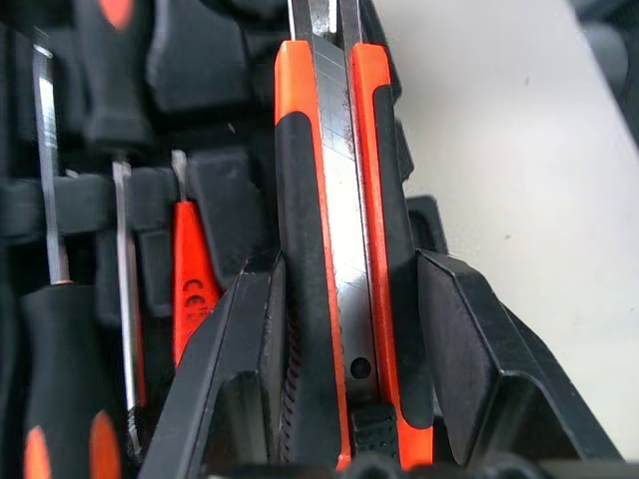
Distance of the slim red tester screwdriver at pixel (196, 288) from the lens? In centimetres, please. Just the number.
11.7
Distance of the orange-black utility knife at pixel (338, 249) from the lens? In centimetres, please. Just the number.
10.2
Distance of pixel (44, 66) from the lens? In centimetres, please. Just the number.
13.8
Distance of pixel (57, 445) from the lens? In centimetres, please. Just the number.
10.4
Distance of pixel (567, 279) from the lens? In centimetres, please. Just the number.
14.8
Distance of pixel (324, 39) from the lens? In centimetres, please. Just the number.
11.4
